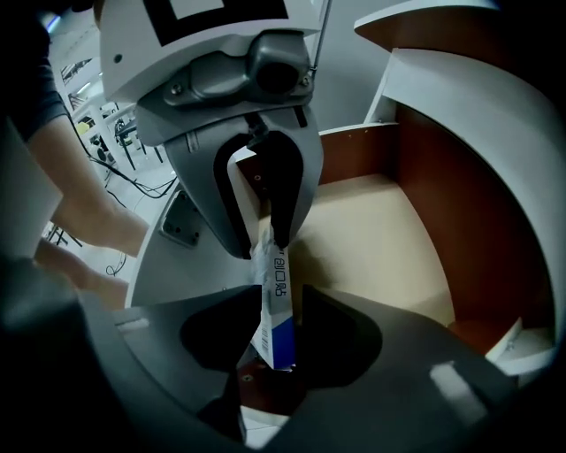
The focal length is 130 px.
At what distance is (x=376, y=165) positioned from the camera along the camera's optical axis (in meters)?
0.210

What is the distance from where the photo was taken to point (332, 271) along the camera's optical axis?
172 mm

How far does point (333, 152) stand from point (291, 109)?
0.429 ft

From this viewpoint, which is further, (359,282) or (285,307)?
(359,282)

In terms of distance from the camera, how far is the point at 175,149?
2.84 inches

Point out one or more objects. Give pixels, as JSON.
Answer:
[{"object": "box", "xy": [276, 310]}]

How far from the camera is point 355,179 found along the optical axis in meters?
0.236

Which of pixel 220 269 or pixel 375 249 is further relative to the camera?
pixel 375 249

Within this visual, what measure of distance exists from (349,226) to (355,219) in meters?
0.015

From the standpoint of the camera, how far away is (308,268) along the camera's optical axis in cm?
18.5

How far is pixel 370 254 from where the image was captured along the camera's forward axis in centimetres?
16.4

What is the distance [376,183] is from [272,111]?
22.5cm

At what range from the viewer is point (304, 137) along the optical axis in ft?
0.336

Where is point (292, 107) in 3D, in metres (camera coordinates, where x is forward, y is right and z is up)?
(0.091, 0.008, 0.096)

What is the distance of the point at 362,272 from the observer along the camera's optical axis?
158 millimetres

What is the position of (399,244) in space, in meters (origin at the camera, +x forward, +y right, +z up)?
(0.154, 0.166, -0.031)

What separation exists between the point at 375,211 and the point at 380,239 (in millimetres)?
48

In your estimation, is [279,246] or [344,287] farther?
[344,287]
